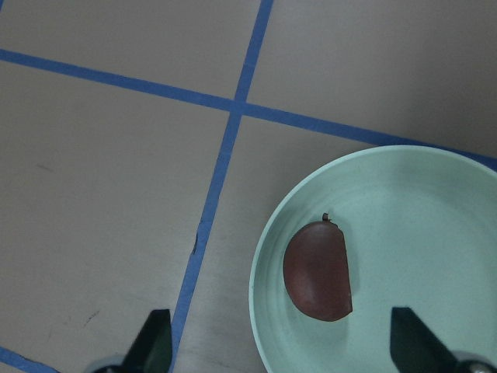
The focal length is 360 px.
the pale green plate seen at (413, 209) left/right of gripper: Right.
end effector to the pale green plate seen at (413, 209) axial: 3.8 inches.
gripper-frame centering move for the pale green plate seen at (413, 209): 4.0 inches right, then 1.3 inches up.
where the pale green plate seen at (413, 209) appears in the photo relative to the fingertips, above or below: Above.
